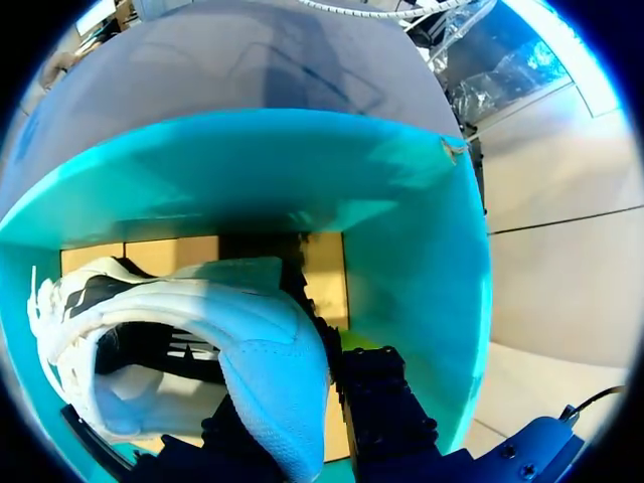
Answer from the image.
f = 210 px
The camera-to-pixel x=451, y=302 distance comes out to 7 cm.
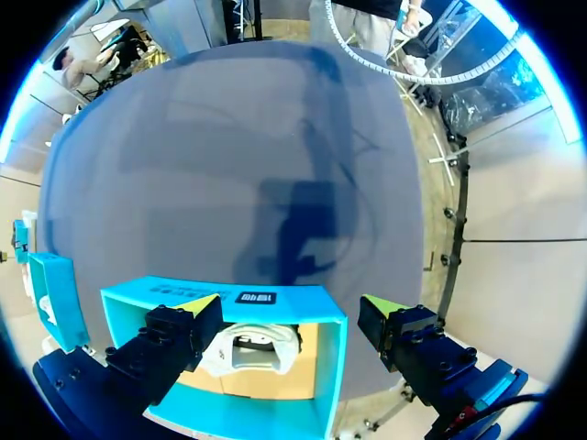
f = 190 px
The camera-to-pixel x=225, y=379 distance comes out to 31 cm.
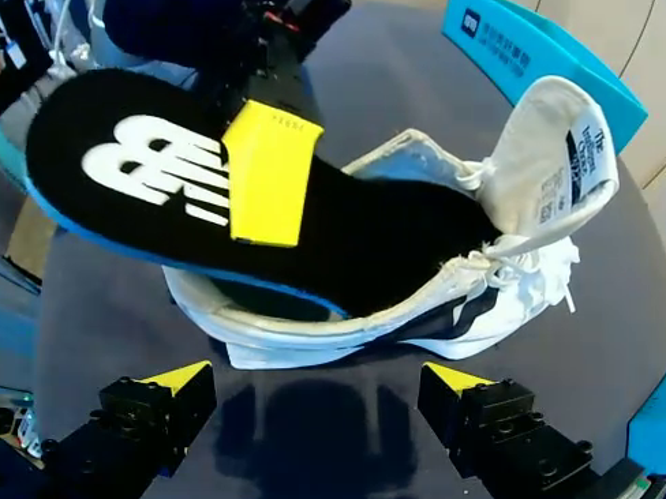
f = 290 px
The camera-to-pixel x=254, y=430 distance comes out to 16 cm.
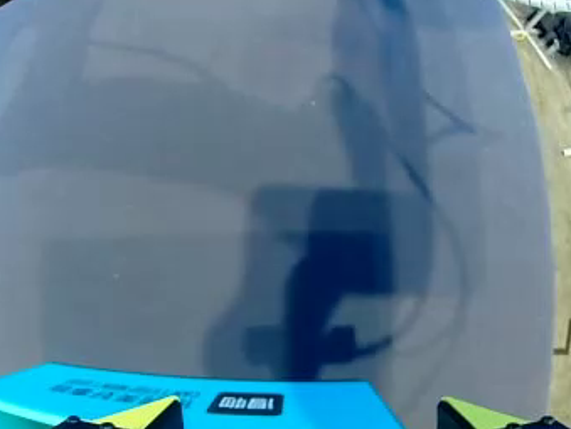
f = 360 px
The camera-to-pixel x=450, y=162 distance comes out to 36 cm.
